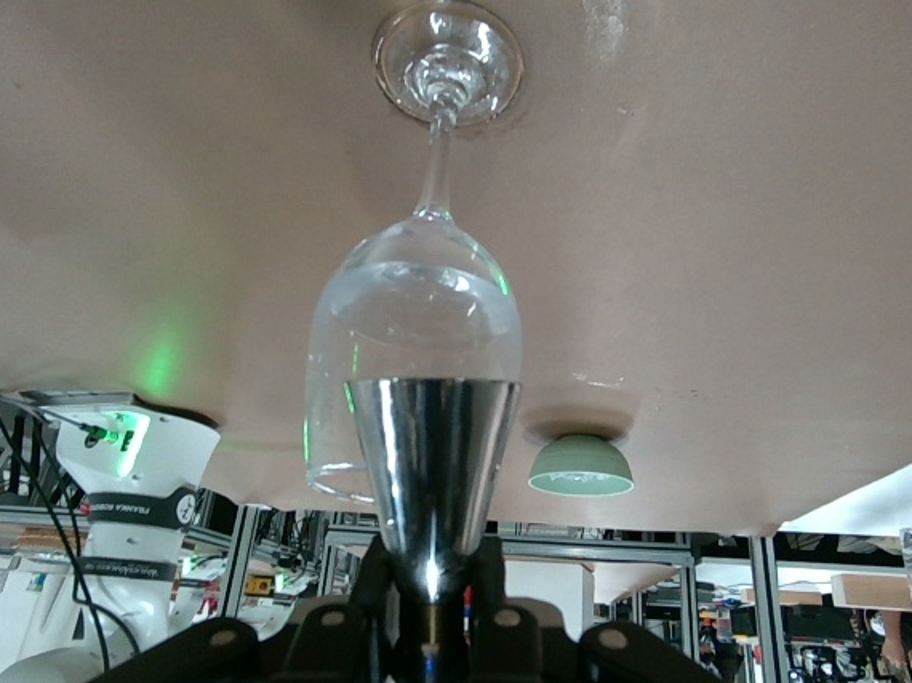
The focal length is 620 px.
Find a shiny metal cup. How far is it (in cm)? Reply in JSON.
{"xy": [431, 434], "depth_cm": 13.0}
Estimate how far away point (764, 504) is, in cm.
109.3
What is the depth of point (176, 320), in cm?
55.4
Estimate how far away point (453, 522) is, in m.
0.133
